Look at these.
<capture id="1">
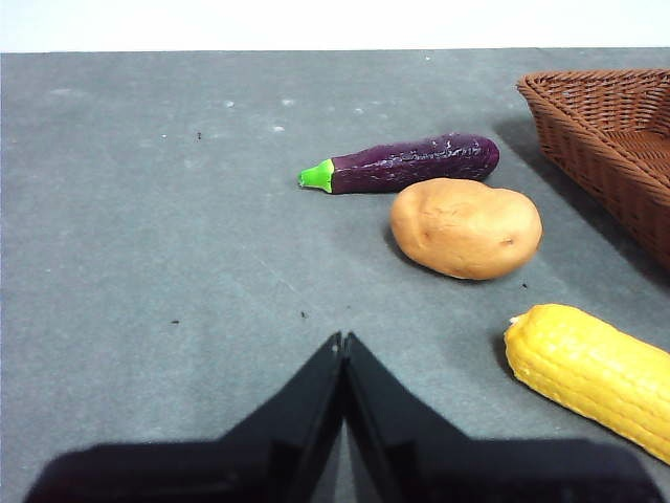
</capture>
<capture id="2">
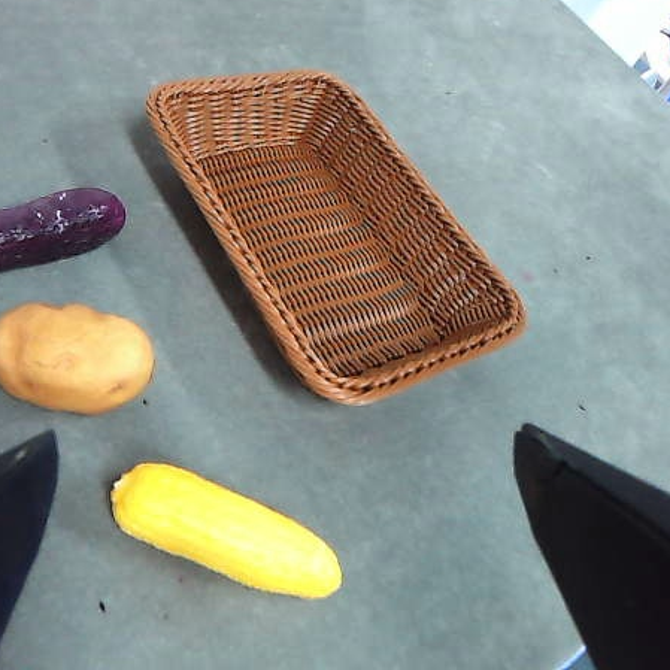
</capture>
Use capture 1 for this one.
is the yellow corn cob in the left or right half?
right

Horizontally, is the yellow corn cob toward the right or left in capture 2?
left

